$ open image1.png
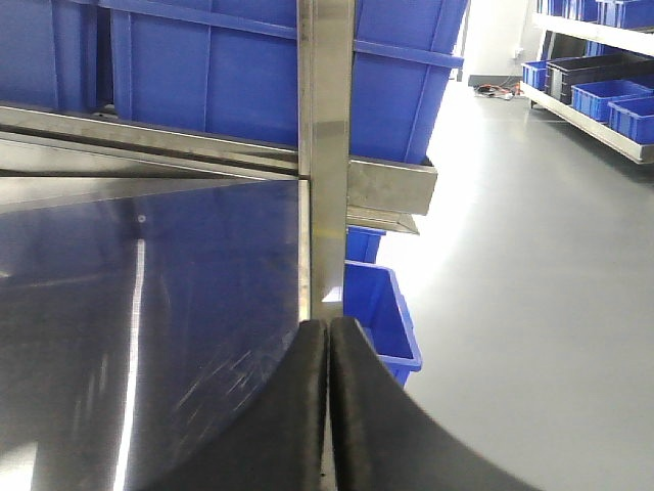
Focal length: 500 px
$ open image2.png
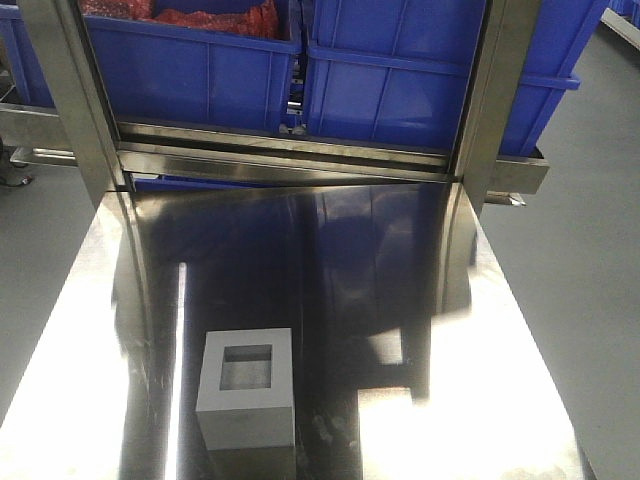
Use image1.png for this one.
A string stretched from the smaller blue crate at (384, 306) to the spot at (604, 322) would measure 0.89 metres.
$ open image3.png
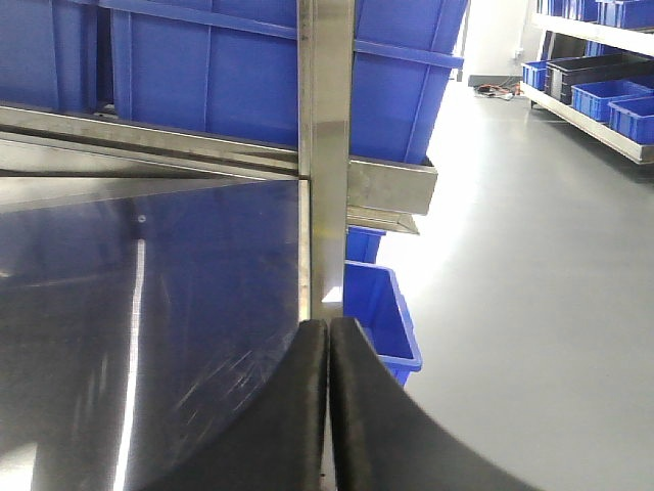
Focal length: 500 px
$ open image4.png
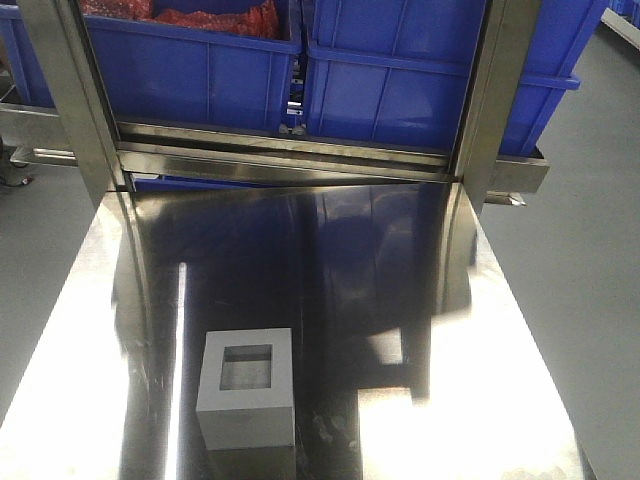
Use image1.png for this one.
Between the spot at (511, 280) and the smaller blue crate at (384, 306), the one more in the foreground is the smaller blue crate at (384, 306).
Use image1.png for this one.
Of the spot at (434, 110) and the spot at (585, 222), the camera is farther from the spot at (585, 222).
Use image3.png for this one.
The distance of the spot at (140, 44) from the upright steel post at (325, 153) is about 0.29 metres.
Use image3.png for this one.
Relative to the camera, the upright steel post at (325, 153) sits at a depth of 0.64 metres.
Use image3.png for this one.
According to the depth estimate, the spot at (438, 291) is 1.84 metres from the camera.
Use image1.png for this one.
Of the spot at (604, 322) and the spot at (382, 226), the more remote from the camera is the spot at (604, 322).
